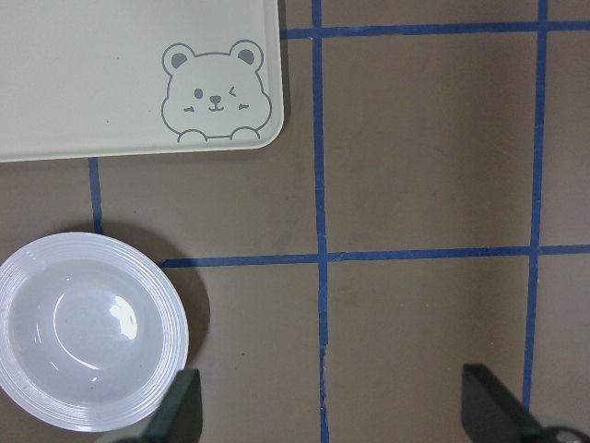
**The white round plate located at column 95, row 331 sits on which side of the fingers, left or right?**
left

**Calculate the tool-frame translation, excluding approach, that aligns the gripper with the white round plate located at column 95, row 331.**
left: 23.9 cm, down: 9.4 cm

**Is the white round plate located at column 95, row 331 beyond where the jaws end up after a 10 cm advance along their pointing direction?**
yep

